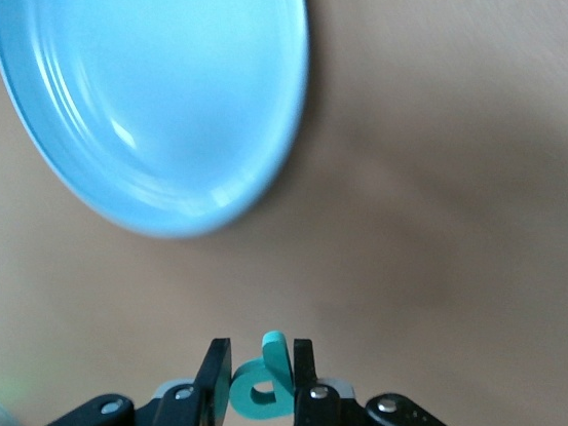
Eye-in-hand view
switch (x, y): Not in this picture
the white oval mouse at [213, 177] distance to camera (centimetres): No white oval mouse in this image
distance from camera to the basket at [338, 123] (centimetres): Not found
blue plate pixel: [149, 94]
